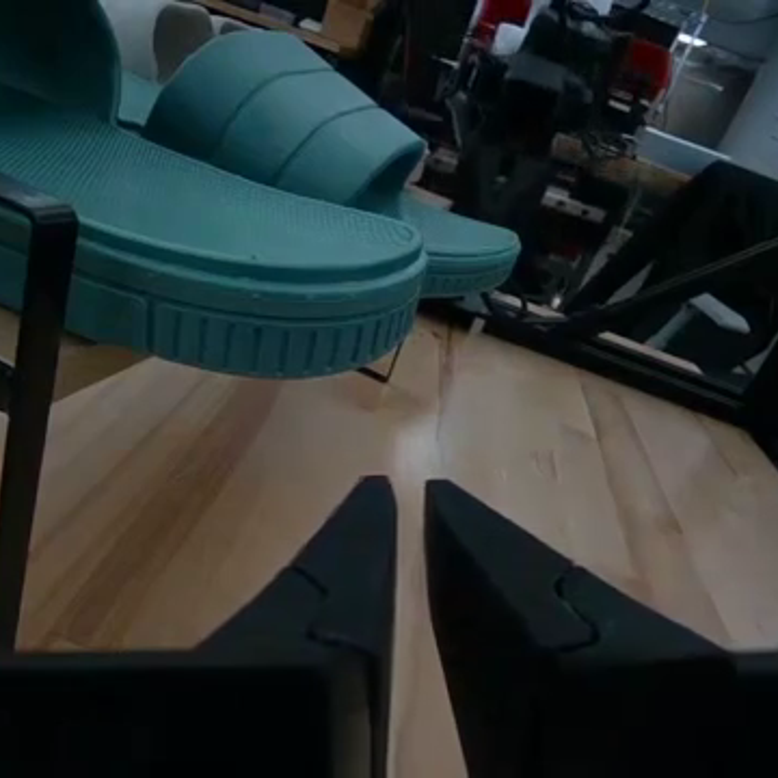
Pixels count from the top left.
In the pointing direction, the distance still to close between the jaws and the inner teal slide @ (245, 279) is 8 centimetres.
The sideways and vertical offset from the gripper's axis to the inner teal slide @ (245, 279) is 3 centimetres to the left and 2 centimetres up.
